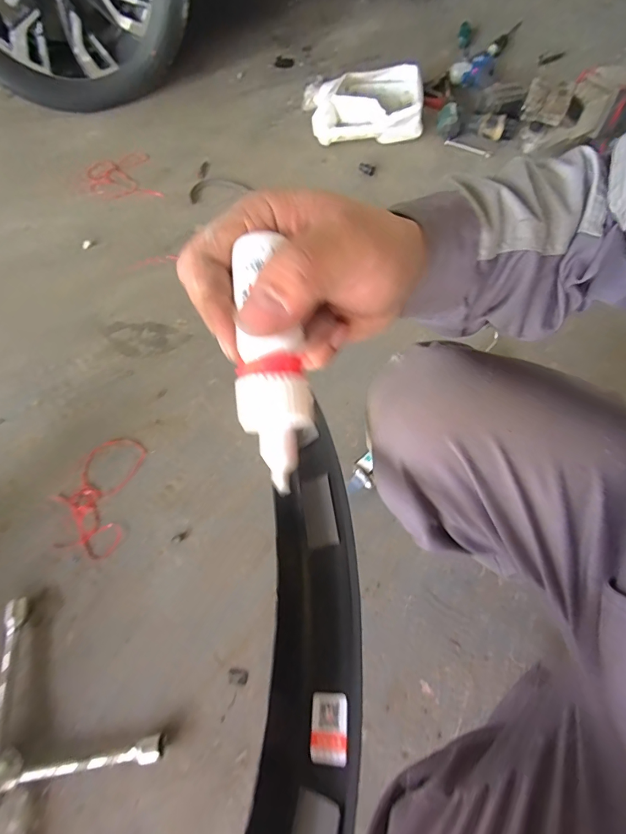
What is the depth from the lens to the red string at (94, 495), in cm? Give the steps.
Edges: (125, 437), (90, 559)
Physical size across the line of sight ≈ 22.5 cm
Apparent size = √((125 - 90)² + (559 - 437)²) = 127 px
Focal length ≈ 400 px
Depth = focal length · physical size / apparent size = 400 · 22.5 / 127 = 70.9 cm
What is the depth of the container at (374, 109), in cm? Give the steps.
Edges: (314, 103), (423, 103)
Physical size across the line of sight ≈ 29.6 cm
Apparent size = 423 - 314 = 109 px
Depth = focal length · physical size / apparent size = 400 · 29.6 / 109 = 108.6 cm
